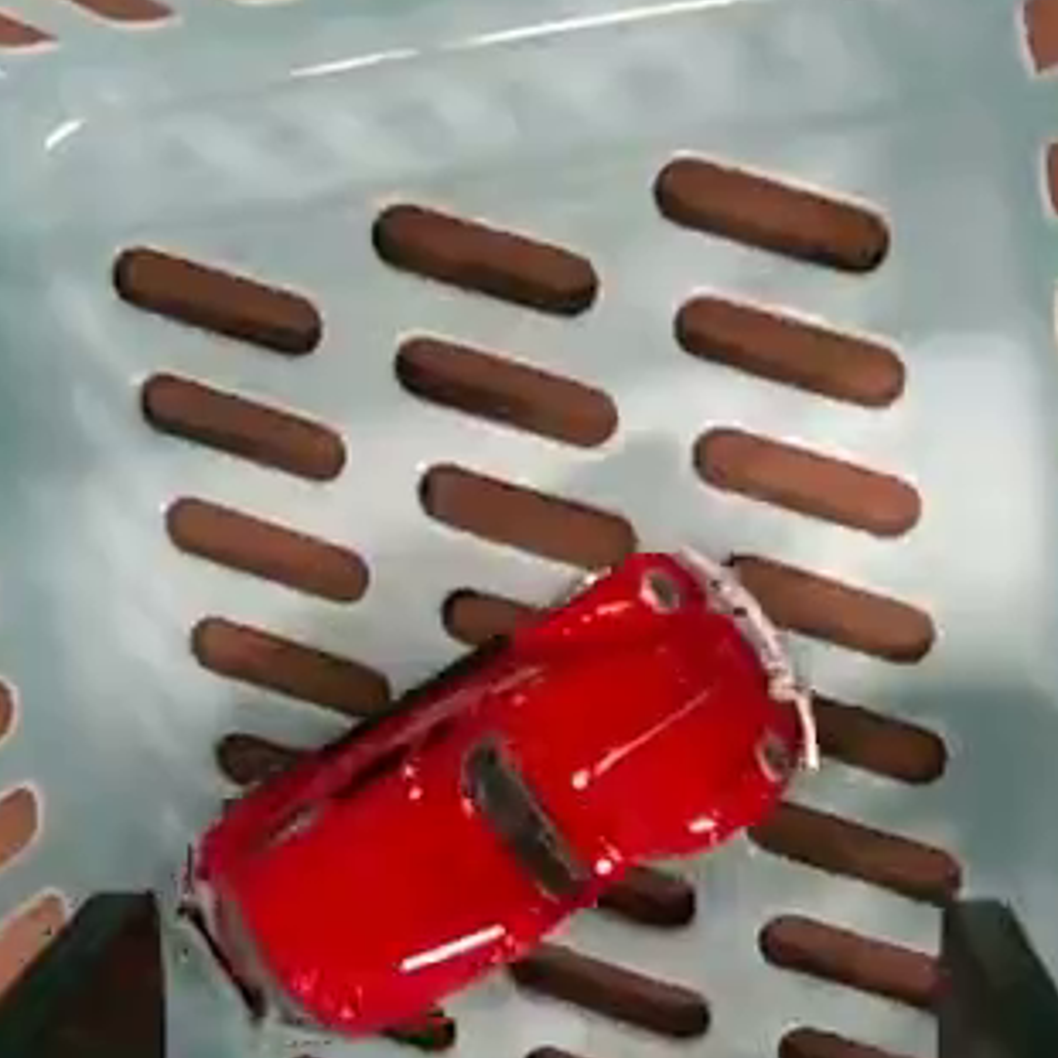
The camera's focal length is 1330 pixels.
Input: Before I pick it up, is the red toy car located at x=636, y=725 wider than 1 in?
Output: Yes
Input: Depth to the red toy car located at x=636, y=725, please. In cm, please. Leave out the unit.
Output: 20.2
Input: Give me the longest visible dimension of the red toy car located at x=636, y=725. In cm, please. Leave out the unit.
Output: 10.1
